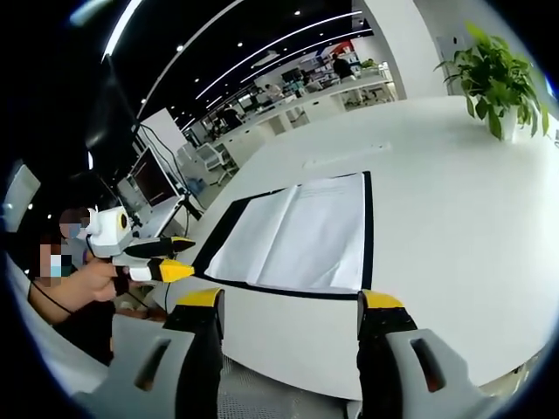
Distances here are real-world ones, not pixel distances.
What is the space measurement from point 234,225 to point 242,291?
0.25 metres

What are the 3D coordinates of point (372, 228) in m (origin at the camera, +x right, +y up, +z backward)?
(0.150, -0.026, -0.300)

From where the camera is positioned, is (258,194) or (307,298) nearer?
(307,298)

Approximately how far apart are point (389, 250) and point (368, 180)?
0.660 ft

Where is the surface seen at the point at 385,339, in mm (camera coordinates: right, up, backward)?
(56, -71, -76)

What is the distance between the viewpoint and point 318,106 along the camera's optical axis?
208.4 cm

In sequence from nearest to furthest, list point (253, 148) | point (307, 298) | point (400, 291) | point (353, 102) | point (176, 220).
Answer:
point (400, 291) → point (307, 298) → point (176, 220) → point (253, 148) → point (353, 102)

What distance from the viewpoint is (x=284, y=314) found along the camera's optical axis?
0.26 metres

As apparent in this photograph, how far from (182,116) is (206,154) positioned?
7.980 ft

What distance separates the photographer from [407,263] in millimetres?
222

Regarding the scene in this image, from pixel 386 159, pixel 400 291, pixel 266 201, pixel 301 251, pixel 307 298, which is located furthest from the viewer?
pixel 266 201

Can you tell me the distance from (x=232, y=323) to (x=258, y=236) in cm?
20.7

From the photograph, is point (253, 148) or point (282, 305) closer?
point (282, 305)

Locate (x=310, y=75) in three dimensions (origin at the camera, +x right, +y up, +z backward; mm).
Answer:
(619, 3681, -3891)

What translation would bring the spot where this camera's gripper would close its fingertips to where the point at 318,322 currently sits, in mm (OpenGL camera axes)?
(40, -93, -101)

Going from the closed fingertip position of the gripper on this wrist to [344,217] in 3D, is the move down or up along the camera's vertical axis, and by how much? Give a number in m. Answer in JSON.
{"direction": "up", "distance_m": 0.053}

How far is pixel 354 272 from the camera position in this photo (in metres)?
0.25

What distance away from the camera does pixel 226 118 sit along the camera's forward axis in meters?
4.33

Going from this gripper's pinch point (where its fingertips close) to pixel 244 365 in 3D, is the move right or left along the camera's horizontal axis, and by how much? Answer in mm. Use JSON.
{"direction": "left", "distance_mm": 72}

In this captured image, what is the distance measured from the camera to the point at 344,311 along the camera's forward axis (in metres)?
0.22

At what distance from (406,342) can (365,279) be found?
0.593ft

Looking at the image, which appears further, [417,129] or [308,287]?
[417,129]

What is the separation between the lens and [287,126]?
129.98 inches

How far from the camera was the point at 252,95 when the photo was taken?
179.51 inches

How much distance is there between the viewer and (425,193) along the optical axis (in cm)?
28.8

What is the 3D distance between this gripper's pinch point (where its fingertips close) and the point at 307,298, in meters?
0.16

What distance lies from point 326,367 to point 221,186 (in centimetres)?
345.2
